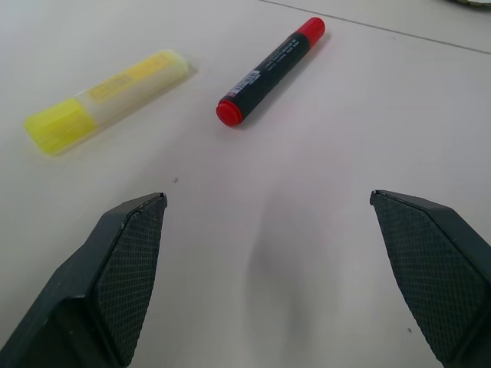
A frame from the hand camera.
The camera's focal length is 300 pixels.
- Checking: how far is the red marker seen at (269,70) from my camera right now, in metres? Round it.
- Its depth is about 0.20 metres.
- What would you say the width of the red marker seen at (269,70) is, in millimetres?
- Close to 17 millimetres.
